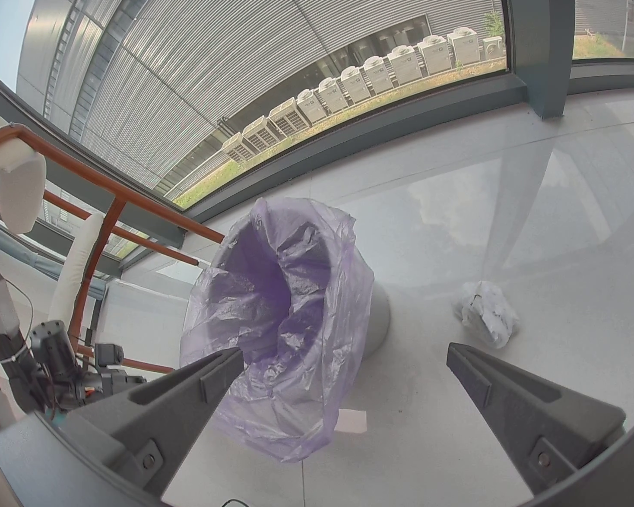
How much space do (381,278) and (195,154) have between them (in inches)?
29.38

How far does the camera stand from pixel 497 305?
10.04 inches

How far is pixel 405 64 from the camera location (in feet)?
1.28

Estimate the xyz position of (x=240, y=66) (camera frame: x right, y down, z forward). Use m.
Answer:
(-0.203, -0.452, 0.438)

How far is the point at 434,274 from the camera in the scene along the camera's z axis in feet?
1.20

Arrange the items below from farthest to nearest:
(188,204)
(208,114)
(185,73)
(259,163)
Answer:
1. (188,204)
2. (259,163)
3. (208,114)
4. (185,73)

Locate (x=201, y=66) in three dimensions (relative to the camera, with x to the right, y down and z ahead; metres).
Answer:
(-0.309, -0.461, 0.432)

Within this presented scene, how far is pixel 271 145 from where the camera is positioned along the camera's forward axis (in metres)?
0.67

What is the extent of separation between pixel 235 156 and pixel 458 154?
0.68 metres

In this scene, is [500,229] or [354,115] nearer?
[500,229]

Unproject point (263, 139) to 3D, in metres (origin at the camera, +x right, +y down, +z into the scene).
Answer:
(-0.174, -0.351, 0.651)

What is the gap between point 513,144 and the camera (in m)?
0.34

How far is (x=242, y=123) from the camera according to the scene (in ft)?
1.97

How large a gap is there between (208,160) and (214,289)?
637 mm

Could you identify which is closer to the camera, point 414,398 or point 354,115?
point 414,398

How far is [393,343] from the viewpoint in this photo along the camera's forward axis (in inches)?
14.43

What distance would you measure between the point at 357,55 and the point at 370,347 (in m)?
0.62

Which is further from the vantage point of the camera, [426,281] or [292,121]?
[292,121]

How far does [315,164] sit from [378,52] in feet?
1.12

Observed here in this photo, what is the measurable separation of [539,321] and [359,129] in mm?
577

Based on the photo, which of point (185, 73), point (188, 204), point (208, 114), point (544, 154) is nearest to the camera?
point (544, 154)

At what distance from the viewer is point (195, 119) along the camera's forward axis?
582mm

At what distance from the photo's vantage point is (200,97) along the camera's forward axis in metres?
0.52
